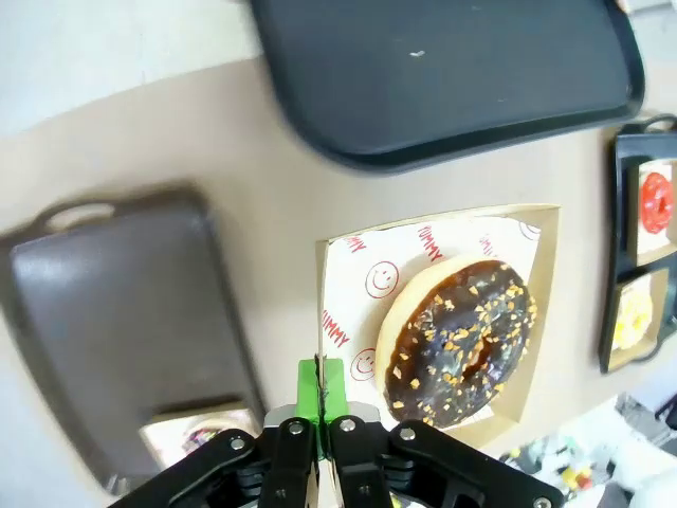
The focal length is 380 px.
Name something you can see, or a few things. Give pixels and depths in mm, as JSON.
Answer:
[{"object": "nut-flecked donut", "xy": [460, 343], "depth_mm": 156}]

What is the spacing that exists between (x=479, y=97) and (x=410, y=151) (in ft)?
0.33

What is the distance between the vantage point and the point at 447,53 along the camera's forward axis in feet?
1.10

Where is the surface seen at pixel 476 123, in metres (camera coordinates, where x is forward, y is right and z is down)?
(0.362, 0.151, -0.144)

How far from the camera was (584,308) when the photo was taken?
471 millimetres

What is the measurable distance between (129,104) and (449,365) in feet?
1.14

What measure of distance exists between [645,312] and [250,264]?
0.58m

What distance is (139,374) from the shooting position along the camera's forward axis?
0.38m

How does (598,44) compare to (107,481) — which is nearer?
(598,44)

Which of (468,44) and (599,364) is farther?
(599,364)

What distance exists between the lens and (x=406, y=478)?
9.1cm

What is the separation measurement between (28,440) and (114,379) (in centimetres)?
22.8

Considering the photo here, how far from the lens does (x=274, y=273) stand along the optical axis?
380mm

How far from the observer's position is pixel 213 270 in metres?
0.36

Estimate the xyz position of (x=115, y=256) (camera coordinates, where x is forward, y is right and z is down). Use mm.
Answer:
(342, -216, -5)

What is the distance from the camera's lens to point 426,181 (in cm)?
38.0

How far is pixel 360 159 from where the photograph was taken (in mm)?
351

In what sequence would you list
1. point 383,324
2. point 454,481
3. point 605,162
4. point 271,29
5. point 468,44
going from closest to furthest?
point 454,481 → point 383,324 → point 271,29 → point 468,44 → point 605,162
